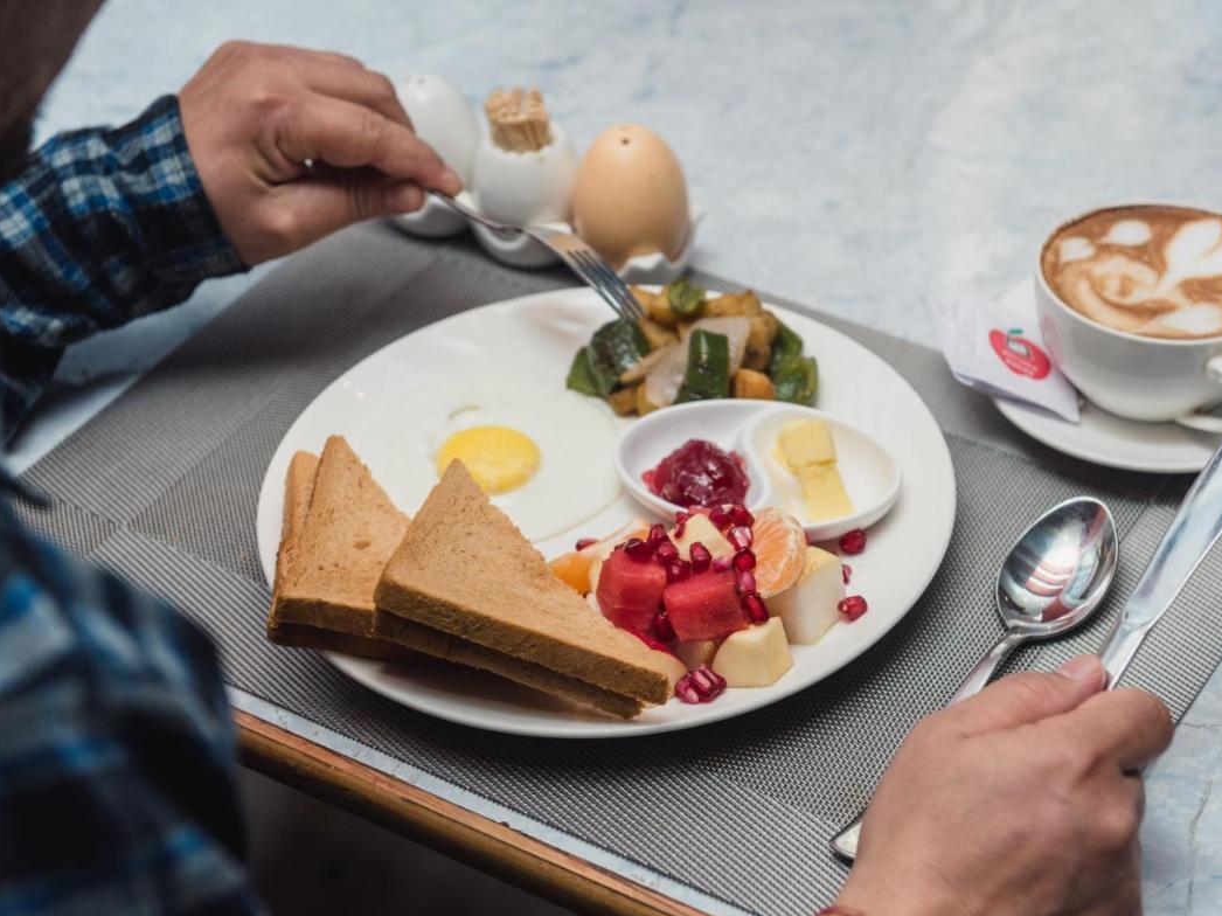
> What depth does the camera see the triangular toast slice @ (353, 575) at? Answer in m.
The depth is 0.695 m.
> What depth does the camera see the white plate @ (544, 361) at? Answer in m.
The depth is 0.847 m.
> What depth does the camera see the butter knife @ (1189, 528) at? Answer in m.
The depth is 0.713 m.
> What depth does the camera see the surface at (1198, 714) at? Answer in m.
The depth is 0.709 m.
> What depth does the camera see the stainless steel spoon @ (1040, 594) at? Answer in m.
The depth is 0.731 m.
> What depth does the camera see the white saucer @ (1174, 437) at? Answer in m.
The depth is 0.794 m.
